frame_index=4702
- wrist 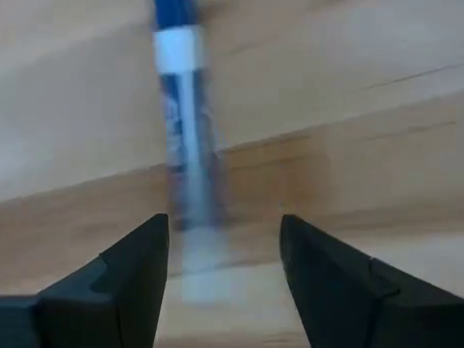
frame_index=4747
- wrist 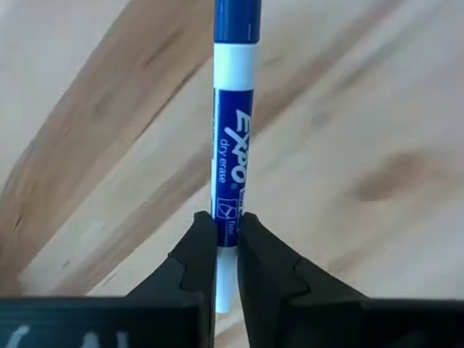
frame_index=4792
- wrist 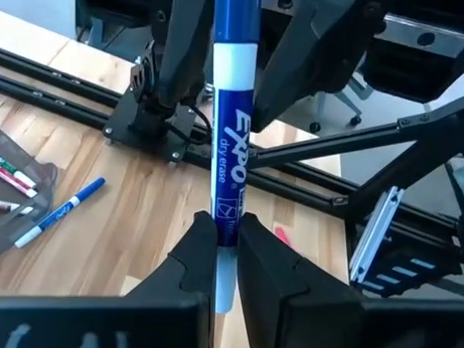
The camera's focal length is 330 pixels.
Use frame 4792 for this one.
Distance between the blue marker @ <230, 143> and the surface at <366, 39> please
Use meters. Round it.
0.08
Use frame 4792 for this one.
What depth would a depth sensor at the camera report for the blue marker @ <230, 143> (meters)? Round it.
0.09
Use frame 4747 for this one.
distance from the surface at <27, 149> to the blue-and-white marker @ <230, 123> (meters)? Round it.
0.14
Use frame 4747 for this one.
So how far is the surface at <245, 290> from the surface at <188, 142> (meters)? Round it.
0.10
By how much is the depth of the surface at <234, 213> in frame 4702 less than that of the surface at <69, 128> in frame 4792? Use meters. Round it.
0.36
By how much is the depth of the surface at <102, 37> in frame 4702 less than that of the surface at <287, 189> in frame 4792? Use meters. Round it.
0.45
